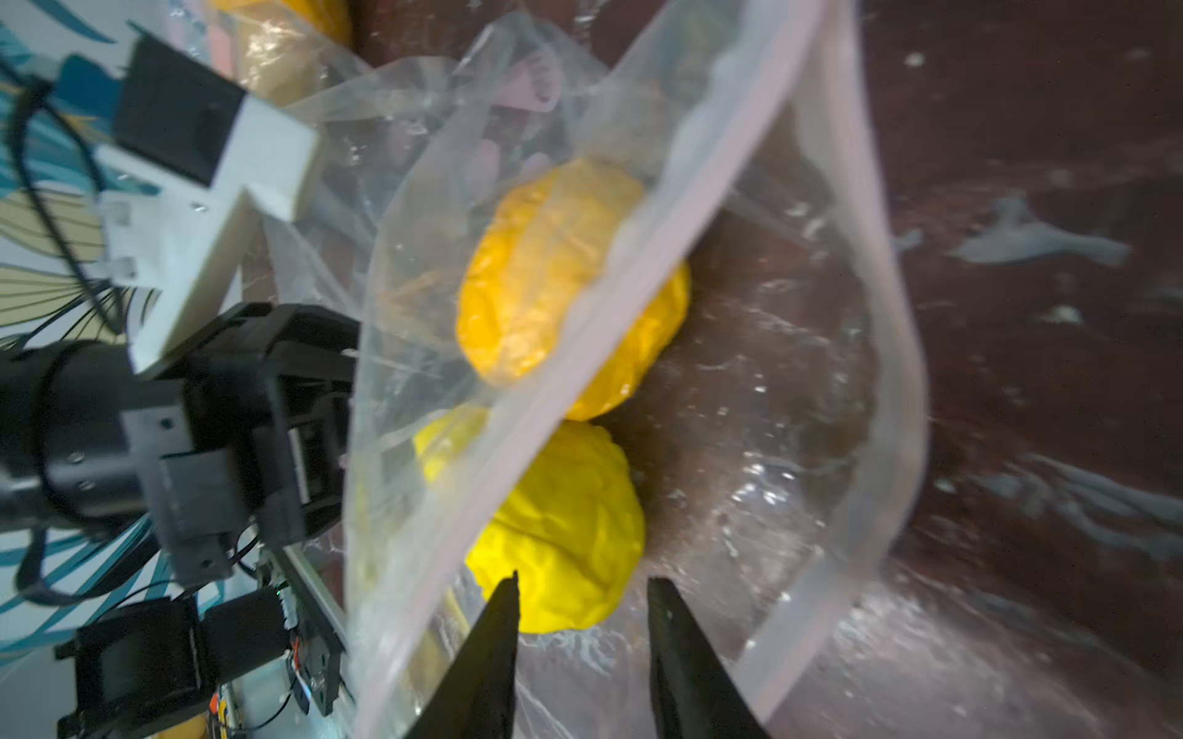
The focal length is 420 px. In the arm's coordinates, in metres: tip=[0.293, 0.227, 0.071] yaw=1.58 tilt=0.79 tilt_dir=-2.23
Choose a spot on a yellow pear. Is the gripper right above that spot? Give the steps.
Yellow pear: pixel (562, 531)
Where the gripper would land: (694, 520)
Offset right in the image ≈ -0.024 m
Offset up in the image ≈ 0.004 m
Image right, in the arm's axes = (cos(yaw), sin(yaw)) = (cos(1.58), sin(1.58)) = (-0.009, 1.000)
Image up, in the arm's axes = (-sin(yaw), cos(yaw)) = (-1.000, -0.009)
Move = offset right × image right + offset up × image up = -0.024 × (-0.009, 1.000) + 0.004 × (-1.000, -0.009) = (-0.004, -0.024) m
Target = tip + move = (0.293, 0.227) + (-0.004, -0.024) = (0.289, 0.203) m
Length of the move = √((-0.004)² + (-0.024)²) = 0.024 m
Lined up (within 0.02 m)? 0.024 ≥ 0.02, so no
